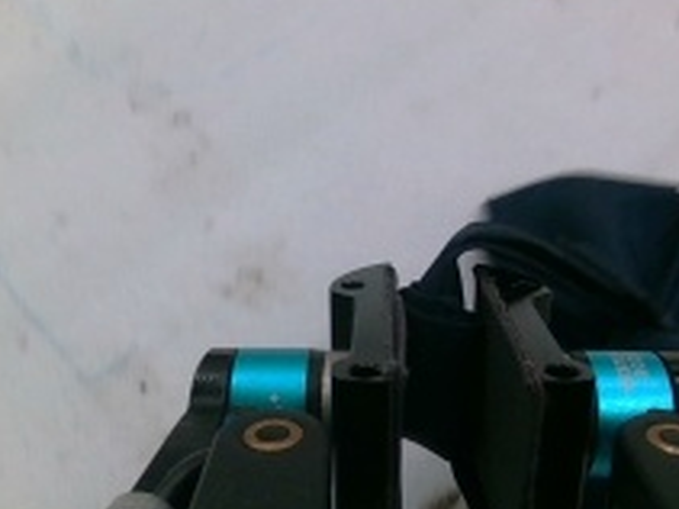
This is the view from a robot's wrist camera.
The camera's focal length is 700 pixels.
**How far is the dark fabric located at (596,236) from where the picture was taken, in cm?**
It's roughly 14.9 cm from the lens.

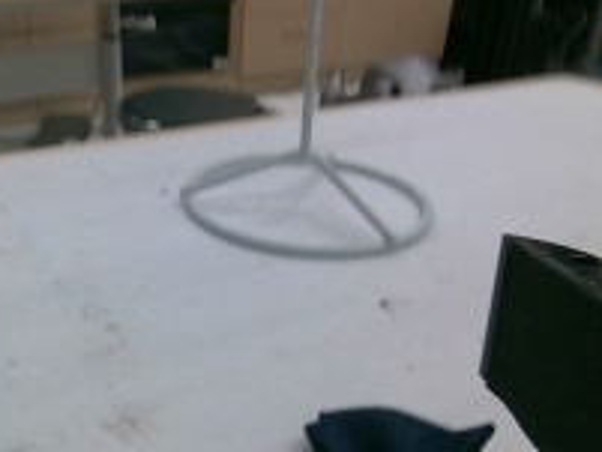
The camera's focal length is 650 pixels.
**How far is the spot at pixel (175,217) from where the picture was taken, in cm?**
It's roughly 34.6 cm from the lens.

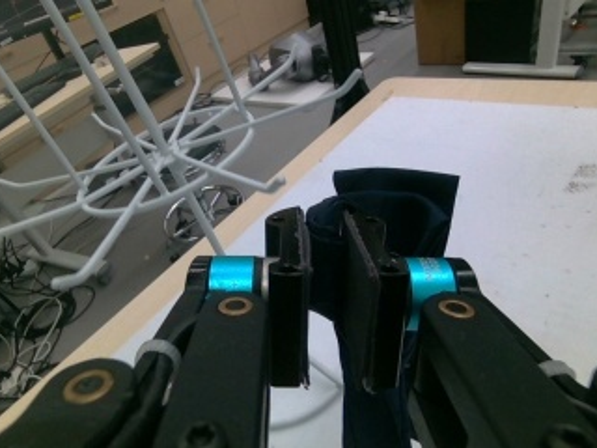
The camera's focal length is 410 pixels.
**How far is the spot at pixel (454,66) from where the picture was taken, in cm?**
It's roughly 222.7 cm from the lens.

